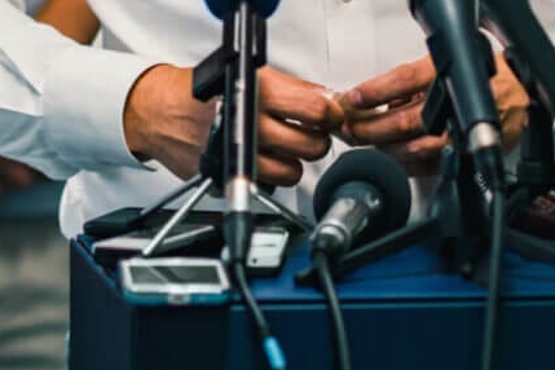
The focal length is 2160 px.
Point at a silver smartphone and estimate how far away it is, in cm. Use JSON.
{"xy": [175, 281], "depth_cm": 139.0}
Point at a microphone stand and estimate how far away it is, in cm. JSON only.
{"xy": [468, 205], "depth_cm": 150.0}
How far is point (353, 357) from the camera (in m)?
1.403
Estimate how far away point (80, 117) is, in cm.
187.2
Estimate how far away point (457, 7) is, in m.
1.447
